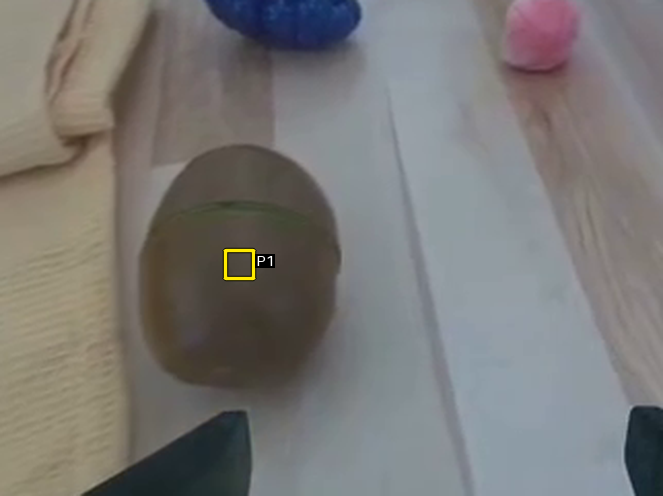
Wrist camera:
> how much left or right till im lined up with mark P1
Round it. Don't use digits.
four centimetres left
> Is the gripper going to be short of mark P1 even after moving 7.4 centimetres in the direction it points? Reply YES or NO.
NO
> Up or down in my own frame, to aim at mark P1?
up
